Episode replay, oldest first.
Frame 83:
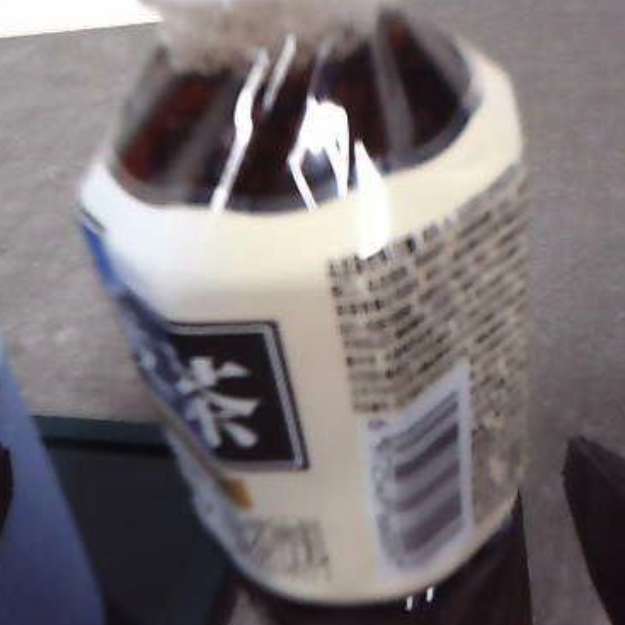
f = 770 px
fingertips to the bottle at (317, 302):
0.2 cm to the right; 4.3 cm up; 3.5 cm back
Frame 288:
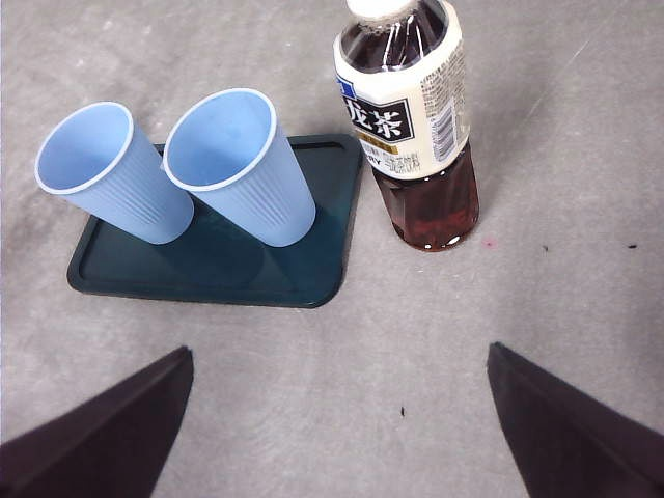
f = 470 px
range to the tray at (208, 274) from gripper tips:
29.2 cm
